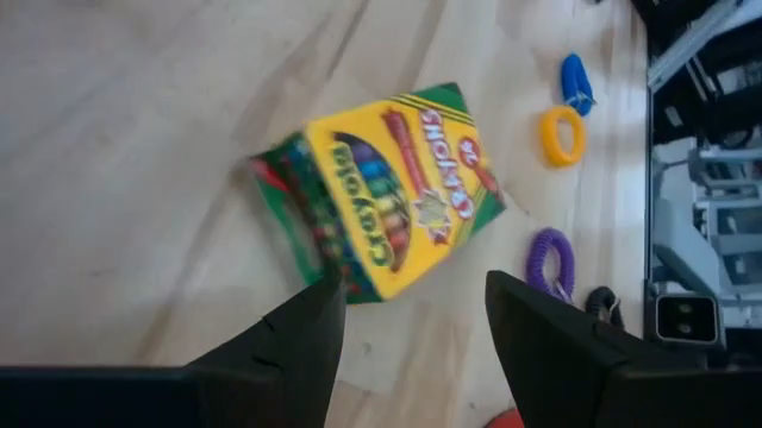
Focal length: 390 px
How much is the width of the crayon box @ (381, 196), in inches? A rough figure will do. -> I'd say 3 inches.
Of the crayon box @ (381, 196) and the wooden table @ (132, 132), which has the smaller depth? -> The wooden table.
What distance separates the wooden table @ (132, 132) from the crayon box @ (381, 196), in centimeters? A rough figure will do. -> Best guess: 9 centimeters.
